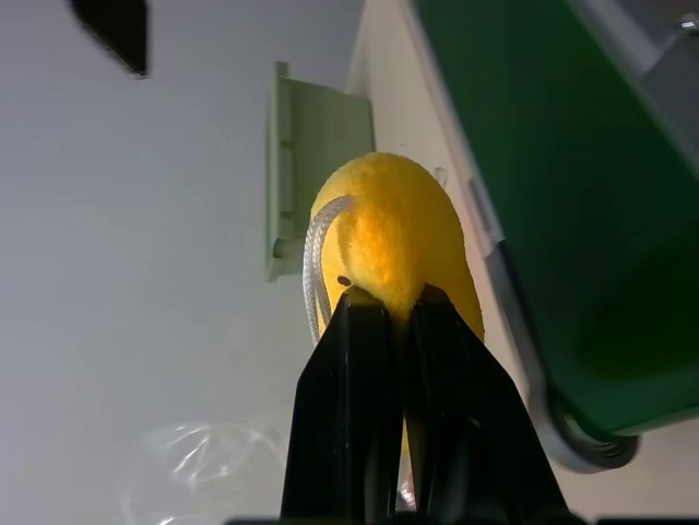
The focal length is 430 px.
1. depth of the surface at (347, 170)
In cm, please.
The surface at (347, 170) sits about 9 centimetres away.
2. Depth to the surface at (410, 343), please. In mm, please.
Approximately 75 millimetres.
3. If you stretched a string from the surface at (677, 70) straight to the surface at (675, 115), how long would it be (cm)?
Approximately 1 centimetre.
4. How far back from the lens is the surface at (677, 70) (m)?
Its depth is about 0.11 metres.
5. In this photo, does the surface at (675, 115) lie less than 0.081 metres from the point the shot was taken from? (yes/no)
no
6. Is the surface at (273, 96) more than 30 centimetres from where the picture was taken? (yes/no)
yes
